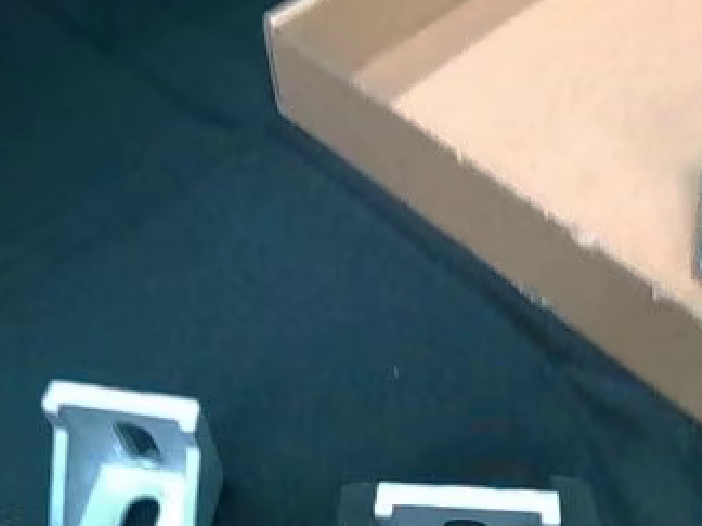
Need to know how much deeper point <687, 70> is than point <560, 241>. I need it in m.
0.087 m.
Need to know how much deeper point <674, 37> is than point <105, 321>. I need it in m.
0.069 m.
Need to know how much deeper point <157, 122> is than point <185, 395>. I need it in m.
0.066 m.
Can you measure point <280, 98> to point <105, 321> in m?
0.100 m.
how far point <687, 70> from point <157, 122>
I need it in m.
0.198 m.
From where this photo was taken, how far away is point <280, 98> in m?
0.302 m.
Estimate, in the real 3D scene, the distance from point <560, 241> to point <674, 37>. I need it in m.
0.147 m.
